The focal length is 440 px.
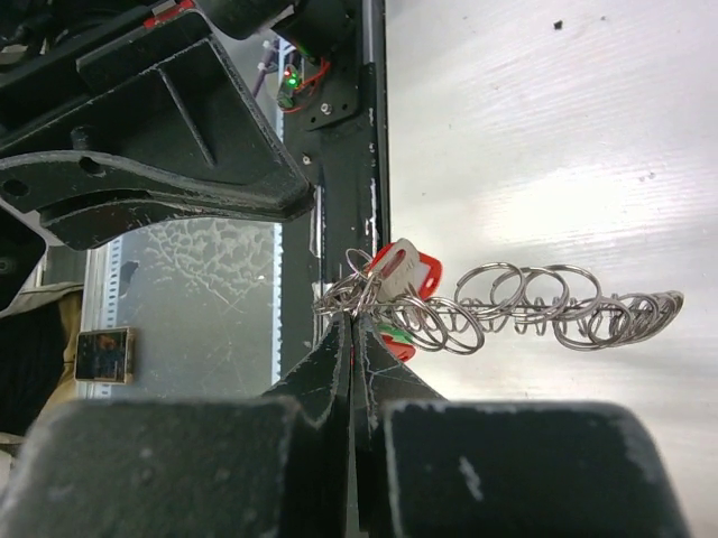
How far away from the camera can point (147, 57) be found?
15.7 cm

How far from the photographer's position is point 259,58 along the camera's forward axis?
515 mm

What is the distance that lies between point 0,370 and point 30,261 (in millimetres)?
904

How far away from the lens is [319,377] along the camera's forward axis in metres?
0.089

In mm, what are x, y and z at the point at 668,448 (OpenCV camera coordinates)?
(176, 102, 247)

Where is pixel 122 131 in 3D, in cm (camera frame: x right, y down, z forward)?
(-8.8, -5.2, 16.2)

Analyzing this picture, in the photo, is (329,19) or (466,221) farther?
(329,19)

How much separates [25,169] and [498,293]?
27.7 cm

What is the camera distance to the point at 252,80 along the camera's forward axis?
51.7 centimetres

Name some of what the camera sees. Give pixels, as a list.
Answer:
- silvery tag (406, 269)

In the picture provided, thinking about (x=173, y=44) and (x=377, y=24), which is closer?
(x=173, y=44)

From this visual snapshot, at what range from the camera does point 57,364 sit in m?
0.938

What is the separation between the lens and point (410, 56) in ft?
1.275

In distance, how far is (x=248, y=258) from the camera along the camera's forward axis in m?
0.479

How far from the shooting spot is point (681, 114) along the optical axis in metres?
0.262

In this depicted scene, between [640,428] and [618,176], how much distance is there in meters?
0.294

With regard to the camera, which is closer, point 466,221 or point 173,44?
point 173,44

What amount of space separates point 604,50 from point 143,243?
586mm
